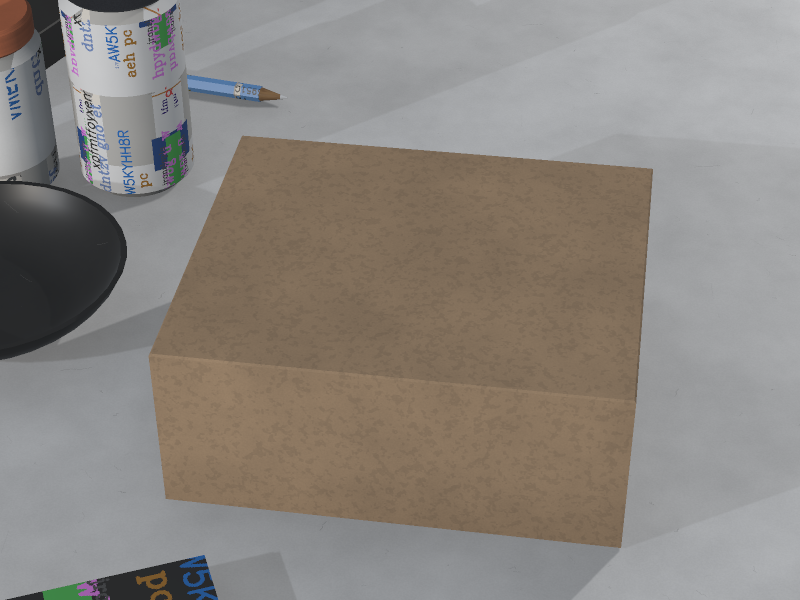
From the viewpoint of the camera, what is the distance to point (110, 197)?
0.94 m

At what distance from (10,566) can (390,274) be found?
7.95 inches

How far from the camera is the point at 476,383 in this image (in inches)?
27.14

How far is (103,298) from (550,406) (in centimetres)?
24.4

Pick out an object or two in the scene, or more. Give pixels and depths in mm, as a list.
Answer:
- box (410, 340): 711 mm

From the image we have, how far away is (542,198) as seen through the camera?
2.599 ft

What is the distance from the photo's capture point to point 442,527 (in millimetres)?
739

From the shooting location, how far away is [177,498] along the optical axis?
753mm

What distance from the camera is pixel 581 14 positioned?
1.10 meters

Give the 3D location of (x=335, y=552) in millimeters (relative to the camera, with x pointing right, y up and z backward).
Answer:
(-27, -106, -730)

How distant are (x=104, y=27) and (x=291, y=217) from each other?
0.548 feet

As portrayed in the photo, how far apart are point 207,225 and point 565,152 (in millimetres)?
272

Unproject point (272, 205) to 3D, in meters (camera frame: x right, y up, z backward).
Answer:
(-0.058, 0.043, -0.789)

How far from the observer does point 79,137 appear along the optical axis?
0.93 m

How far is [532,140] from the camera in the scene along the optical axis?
3.229ft

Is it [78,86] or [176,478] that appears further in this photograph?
[78,86]

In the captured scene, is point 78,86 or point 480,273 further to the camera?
point 78,86

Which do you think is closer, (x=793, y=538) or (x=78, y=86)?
(x=793, y=538)
